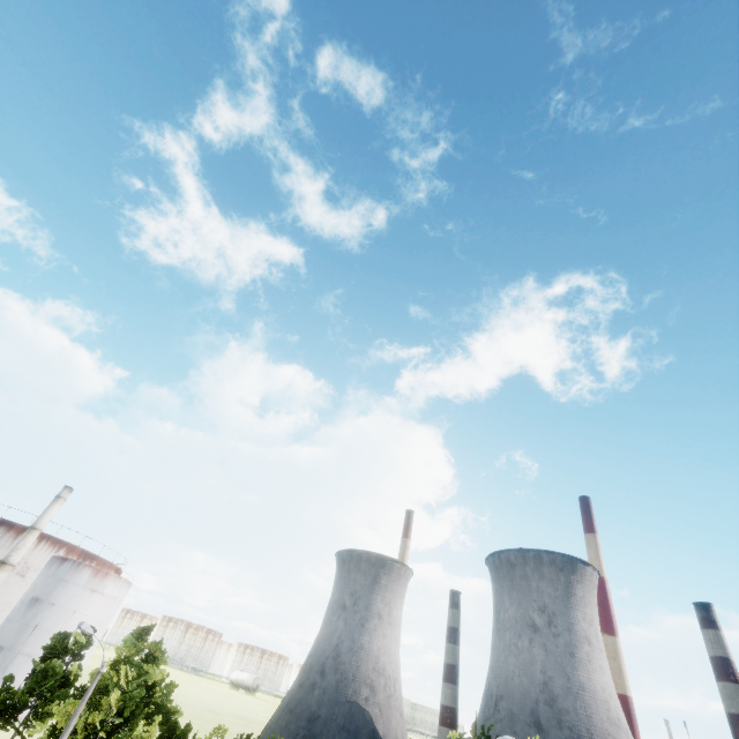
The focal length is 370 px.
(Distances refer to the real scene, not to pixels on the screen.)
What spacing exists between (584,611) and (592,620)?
8.02ft

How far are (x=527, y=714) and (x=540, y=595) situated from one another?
19882mm

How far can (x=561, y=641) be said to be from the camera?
70.8m

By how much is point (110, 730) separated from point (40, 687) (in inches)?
420

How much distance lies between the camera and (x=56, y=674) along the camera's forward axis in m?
29.6

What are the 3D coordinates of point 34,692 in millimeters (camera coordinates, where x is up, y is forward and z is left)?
(-25261, 28922, 26256)

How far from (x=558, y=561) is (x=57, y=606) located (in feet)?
295

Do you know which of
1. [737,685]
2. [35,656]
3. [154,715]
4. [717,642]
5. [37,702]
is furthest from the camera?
[717,642]

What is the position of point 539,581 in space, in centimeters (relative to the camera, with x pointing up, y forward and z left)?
(-4494, 7838, -3613)

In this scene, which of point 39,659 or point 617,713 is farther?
point 617,713

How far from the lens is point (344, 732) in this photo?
7906cm

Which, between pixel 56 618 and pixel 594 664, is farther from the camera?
pixel 594 664

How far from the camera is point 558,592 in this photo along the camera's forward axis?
76438 mm

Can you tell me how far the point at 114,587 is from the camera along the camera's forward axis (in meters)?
58.6

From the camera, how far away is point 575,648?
2756 inches

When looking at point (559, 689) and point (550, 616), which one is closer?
point (559, 689)

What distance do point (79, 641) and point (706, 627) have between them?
3775 inches

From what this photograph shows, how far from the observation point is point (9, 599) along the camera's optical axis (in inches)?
2906

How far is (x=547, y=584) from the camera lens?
77625 mm

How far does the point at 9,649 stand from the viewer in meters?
49.5

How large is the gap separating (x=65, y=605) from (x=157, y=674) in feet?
146

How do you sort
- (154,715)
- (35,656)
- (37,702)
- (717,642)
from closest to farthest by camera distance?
(154,715)
(37,702)
(35,656)
(717,642)

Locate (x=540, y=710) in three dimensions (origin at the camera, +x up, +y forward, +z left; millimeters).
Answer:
(-58811, 63688, -29555)
